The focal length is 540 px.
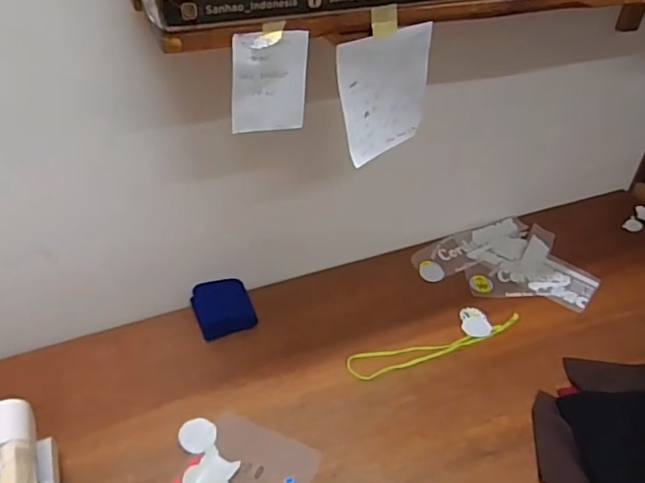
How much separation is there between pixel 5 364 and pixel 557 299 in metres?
1.107

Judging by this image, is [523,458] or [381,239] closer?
[523,458]

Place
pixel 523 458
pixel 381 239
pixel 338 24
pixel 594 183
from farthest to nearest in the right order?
pixel 594 183
pixel 381 239
pixel 523 458
pixel 338 24

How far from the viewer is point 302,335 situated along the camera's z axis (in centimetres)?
107.7

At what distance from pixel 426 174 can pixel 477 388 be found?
1.685 ft

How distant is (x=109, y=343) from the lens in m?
1.070

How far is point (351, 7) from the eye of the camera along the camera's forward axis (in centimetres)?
54.4

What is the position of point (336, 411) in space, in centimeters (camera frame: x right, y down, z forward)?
(2.6, 29.8, 94.4)

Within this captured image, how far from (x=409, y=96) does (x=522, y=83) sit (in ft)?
2.565

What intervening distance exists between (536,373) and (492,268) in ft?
0.938

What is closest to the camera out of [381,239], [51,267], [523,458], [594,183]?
[523,458]

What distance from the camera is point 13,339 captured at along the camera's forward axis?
1.030 m

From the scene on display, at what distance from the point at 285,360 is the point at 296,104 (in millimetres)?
589

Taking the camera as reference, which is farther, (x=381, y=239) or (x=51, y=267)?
(x=381, y=239)

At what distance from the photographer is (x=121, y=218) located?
3.367 feet

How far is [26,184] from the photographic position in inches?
36.43

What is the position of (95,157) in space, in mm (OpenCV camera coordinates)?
(-401, -149, 973)

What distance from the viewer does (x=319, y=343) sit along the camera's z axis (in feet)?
3.481

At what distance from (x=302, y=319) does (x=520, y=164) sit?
27.21 inches

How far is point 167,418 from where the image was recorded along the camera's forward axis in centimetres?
94.0

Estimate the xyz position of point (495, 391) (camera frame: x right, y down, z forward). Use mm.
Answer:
(317, 275, 981)

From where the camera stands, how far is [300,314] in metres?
1.115

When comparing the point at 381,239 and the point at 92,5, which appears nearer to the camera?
the point at 92,5
